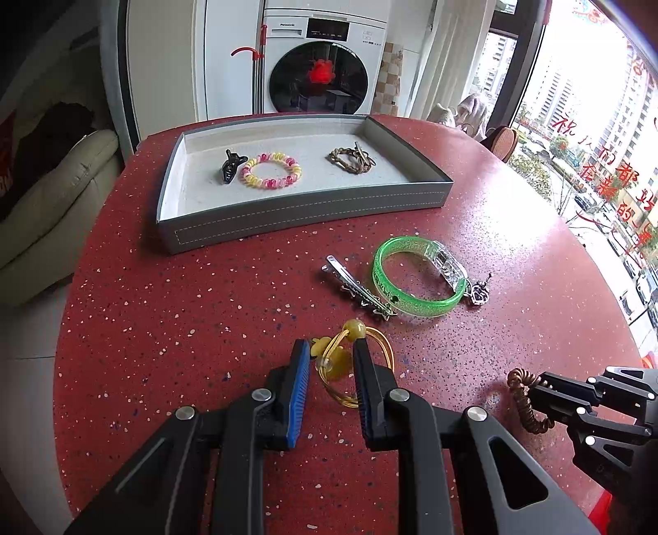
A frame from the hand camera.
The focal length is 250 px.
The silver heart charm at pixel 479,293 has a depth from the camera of 7.5 inches.
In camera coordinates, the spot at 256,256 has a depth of 7.5 inches.
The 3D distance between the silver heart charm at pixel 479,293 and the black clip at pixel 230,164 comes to 10.9 inches.
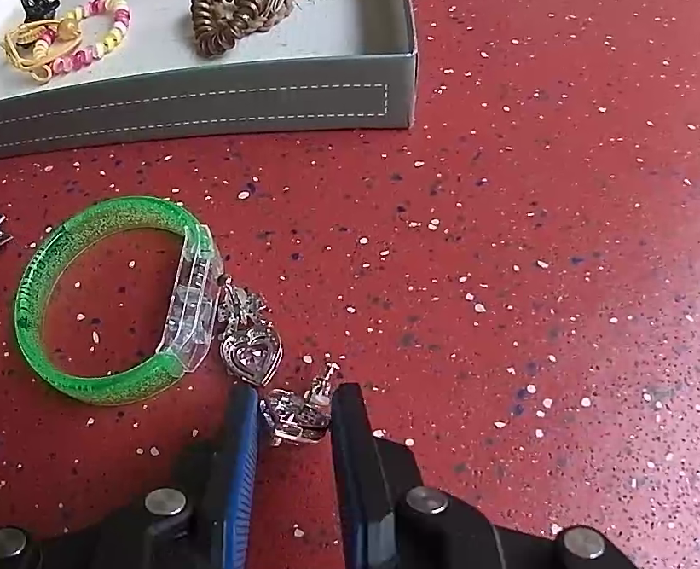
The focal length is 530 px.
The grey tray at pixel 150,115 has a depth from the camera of 7.6 inches.
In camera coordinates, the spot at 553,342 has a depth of 6.1 inches.
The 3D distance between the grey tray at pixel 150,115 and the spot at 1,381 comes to 4.7 inches.
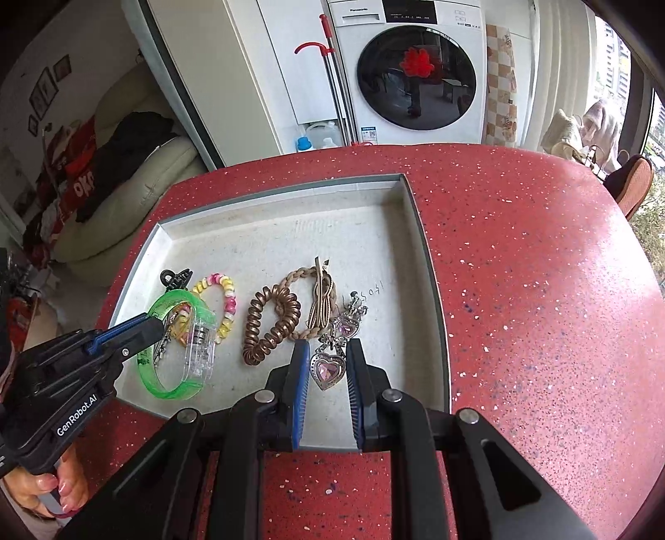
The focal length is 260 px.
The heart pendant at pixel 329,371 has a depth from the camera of 4.8 inches.
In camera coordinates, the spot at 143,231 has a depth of 13.2 inches.
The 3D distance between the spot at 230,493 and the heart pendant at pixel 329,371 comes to 3.4 inches.
